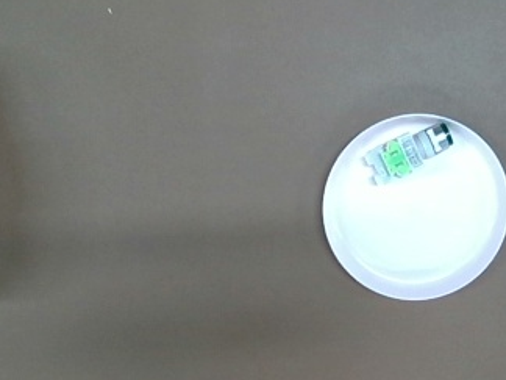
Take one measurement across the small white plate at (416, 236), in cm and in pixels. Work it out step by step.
Physical size ≈ 18.3 cm
Edge pixels: (416, 114), (416, 299)
Apparent size = 299 - 114 = 185 px
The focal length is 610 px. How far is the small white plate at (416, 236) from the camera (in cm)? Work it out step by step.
Depth = focal length × physical size / apparent size = 610 × 18.3 / 185 = 60.3 cm
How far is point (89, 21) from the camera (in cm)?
57.7
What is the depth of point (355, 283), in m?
0.627
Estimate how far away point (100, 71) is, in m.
0.587
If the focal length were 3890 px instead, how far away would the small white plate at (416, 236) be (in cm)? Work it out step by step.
Depth = focal length × physical size / apparent size = 3890 × 18.3 / 185 = 384.8 cm
